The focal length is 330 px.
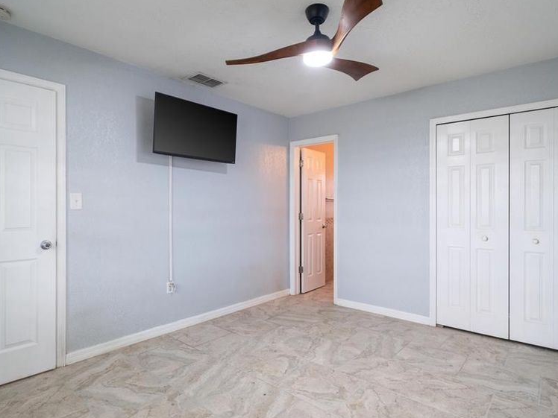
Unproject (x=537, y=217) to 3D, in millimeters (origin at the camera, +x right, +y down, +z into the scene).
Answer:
(2242, 80, 2828)

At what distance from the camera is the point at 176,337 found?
9.89ft

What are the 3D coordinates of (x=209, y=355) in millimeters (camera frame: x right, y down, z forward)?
(-571, 1211, 2673)

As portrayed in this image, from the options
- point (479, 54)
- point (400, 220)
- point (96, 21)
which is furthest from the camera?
point (400, 220)

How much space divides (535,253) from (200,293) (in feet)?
10.4

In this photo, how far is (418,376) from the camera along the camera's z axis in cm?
233

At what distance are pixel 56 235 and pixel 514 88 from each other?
4.02 meters

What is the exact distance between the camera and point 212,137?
11.0 ft

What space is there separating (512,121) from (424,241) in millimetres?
1353

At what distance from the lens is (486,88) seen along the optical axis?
3.08 m

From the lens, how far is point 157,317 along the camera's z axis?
3067 mm

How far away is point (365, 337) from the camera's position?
120 inches

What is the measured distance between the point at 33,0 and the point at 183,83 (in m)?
1.39

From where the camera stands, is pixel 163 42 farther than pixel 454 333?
No

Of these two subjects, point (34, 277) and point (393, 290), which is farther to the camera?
point (393, 290)

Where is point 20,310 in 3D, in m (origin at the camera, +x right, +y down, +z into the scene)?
(-1.83, 0.72, 2.30)

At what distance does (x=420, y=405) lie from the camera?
198 cm

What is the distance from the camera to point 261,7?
2.07m

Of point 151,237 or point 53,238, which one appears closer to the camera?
point 53,238

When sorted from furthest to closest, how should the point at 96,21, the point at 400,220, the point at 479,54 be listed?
the point at 400,220
the point at 479,54
the point at 96,21

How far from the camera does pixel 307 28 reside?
2301mm

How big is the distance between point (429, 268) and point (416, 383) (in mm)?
1432

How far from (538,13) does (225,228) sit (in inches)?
124
